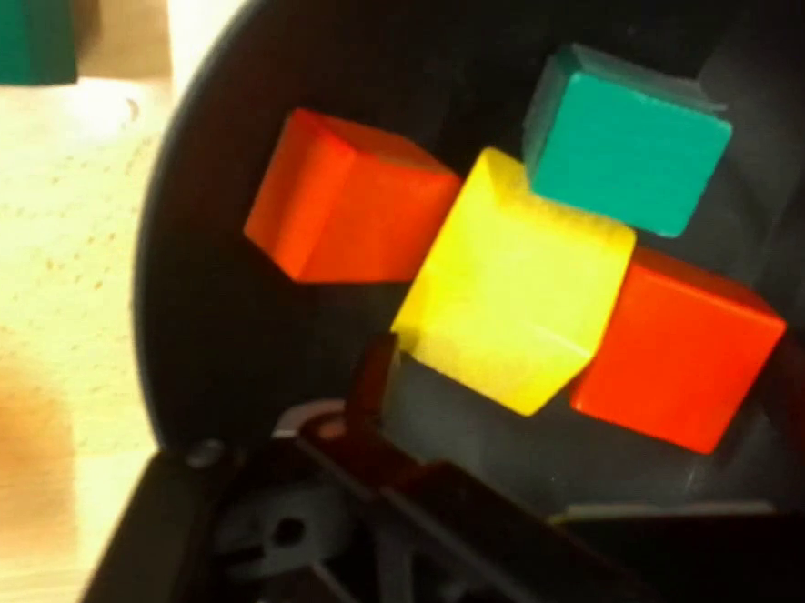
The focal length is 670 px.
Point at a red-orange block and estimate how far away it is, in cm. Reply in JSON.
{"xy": [681, 355], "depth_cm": 15.4}
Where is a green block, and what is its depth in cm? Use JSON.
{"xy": [631, 150], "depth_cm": 12.8}
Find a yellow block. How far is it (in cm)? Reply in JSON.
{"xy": [518, 291], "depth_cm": 14.6}
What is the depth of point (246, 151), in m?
0.129
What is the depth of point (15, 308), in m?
0.196
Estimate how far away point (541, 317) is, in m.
0.146
